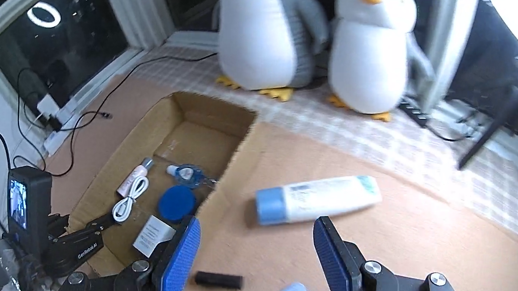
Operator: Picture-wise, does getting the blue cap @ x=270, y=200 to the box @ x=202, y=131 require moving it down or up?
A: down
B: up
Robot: B
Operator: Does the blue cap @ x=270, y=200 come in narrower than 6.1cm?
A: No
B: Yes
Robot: B
